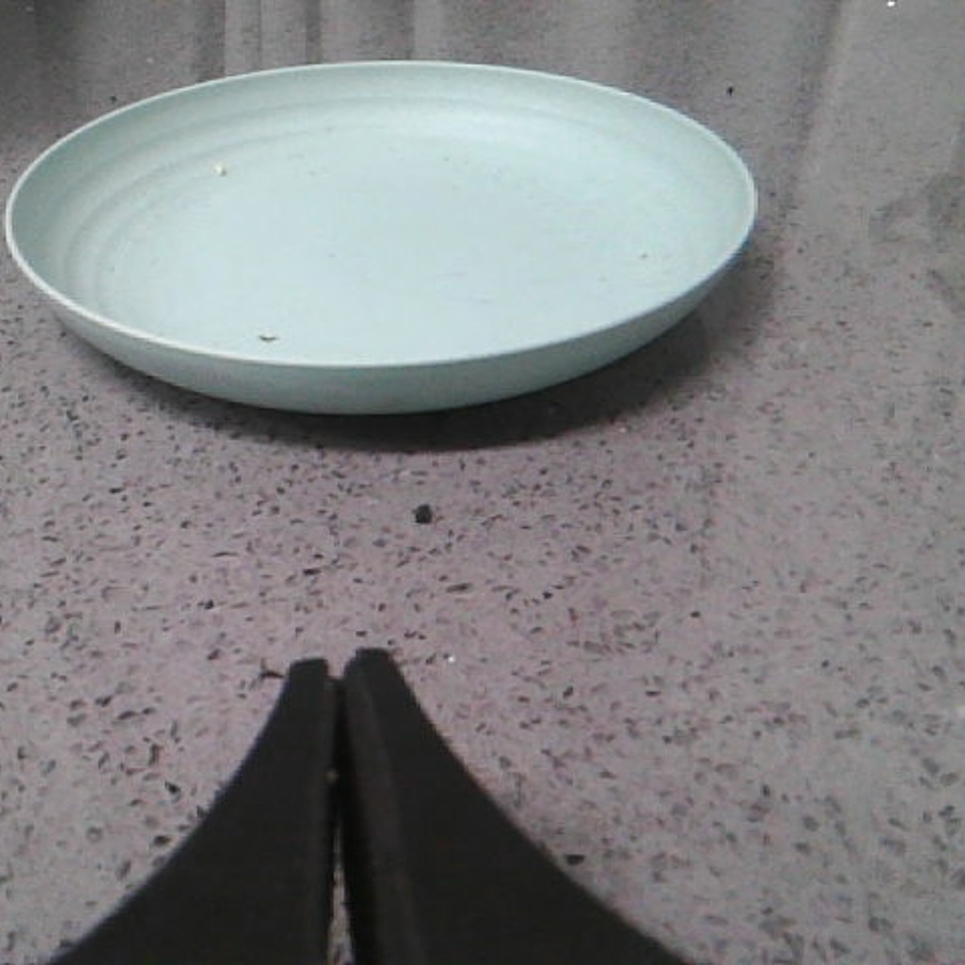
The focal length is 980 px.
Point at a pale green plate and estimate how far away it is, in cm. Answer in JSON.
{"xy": [380, 224], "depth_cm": 30.3}
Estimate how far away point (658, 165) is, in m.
0.299
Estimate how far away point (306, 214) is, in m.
0.311
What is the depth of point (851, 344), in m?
0.248
